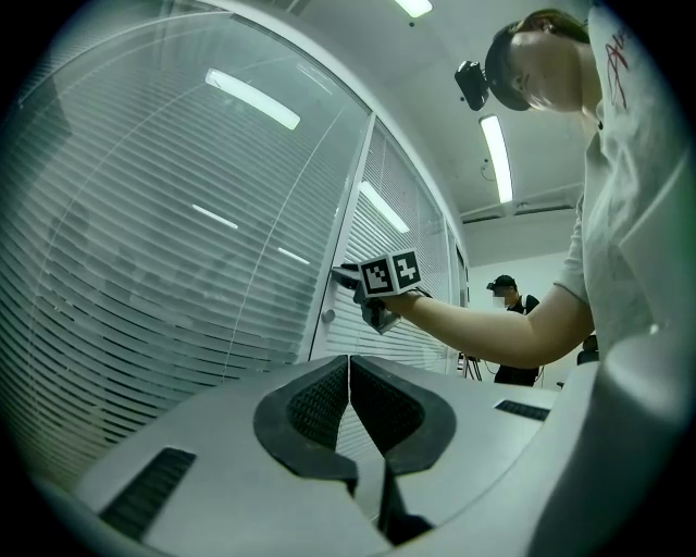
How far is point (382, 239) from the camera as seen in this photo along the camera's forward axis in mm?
646

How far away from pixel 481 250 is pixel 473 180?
1307 mm

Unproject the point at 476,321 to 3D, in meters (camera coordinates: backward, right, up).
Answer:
(-0.202, 0.191, -0.064)

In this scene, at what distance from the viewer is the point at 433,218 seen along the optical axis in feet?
4.24

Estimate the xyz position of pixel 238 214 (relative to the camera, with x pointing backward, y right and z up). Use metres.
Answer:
(-0.295, -0.229, 0.133)

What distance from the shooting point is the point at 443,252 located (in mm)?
1320

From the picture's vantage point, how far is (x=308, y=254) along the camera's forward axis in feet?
1.34

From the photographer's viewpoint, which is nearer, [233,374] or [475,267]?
[233,374]

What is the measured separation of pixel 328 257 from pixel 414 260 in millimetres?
240

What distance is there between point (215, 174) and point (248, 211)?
0.11m

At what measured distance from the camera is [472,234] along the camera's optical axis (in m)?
2.82

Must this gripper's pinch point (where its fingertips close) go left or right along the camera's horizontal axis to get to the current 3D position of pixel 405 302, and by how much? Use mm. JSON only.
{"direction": "right", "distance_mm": 92}

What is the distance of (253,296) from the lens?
0.31m

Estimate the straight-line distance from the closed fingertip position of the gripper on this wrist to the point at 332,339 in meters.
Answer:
0.33

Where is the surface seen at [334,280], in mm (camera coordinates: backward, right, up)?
(-406, -34, -5)

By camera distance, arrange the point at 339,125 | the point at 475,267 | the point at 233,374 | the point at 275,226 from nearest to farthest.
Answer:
1. the point at 233,374
2. the point at 275,226
3. the point at 339,125
4. the point at 475,267

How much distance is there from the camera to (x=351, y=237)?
51.7cm

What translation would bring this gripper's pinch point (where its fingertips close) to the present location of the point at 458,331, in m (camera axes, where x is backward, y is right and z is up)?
(-0.105, 0.159, -0.027)

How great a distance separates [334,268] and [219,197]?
30.2 centimetres

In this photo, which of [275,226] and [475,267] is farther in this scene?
[475,267]

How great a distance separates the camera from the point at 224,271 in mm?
272

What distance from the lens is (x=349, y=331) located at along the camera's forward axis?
45.9 centimetres

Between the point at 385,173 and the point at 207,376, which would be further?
the point at 385,173

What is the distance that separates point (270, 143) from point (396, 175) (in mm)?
776

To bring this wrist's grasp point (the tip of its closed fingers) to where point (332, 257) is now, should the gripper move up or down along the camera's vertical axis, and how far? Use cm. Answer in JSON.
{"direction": "up", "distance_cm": 10.8}

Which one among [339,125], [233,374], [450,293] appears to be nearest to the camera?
[233,374]

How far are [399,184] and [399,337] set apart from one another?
0.85m
